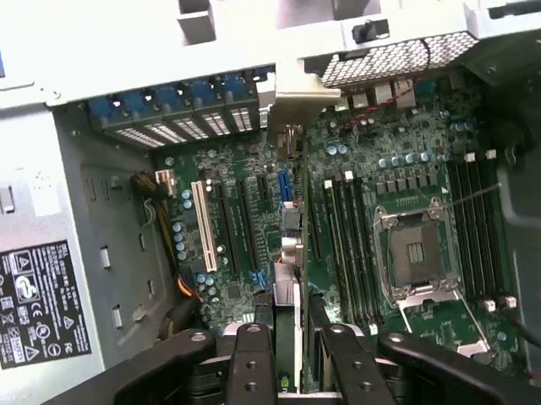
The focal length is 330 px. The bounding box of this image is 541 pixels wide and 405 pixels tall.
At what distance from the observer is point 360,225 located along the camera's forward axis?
0.32 m

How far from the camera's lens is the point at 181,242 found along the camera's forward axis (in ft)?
1.05

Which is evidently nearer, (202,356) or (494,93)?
(202,356)

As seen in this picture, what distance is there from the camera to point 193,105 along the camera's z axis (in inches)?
8.38

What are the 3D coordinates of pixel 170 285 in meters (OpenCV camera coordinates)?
(-0.094, 0.075, 0.313)

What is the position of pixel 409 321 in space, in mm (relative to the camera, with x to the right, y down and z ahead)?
(139, 115, 328)

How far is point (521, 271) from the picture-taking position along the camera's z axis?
31.7 centimetres

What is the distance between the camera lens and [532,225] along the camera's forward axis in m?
0.29

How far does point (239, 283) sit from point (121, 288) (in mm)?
128

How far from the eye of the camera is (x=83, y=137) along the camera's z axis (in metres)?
0.20

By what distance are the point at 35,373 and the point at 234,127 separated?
216mm

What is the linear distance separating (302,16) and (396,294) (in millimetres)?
293

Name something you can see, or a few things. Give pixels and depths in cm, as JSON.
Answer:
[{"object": "processor socket", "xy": [418, 254], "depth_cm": 32.6}, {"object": "motherboard", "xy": [254, 212], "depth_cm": 32.3}, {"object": "gpu", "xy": [287, 283], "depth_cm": 14.5}]

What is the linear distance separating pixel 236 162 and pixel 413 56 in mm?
173

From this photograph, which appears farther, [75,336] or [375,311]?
[375,311]

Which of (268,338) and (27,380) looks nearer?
(268,338)

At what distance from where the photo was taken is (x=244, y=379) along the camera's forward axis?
78 millimetres

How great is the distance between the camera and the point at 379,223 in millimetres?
324
